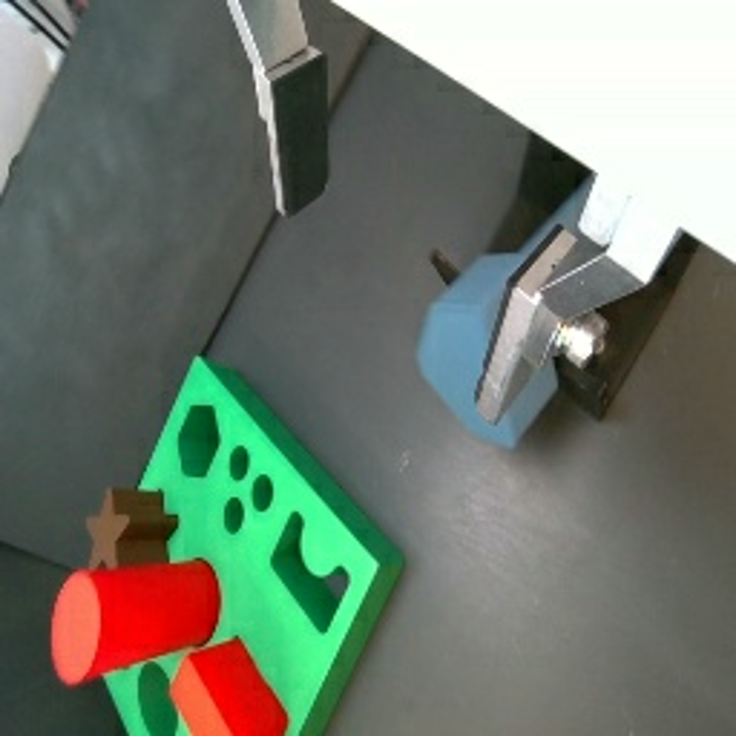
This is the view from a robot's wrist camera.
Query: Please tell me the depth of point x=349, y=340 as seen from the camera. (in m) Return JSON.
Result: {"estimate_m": 0.40}
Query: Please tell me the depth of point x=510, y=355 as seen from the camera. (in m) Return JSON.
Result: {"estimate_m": 0.12}
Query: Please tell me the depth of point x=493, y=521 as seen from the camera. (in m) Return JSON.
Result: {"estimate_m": 0.32}
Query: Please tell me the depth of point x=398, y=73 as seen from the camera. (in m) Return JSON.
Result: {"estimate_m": 0.43}
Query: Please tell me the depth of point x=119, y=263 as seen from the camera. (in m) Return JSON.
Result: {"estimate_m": 0.44}
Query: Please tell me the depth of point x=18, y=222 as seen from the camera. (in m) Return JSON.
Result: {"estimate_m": 0.42}
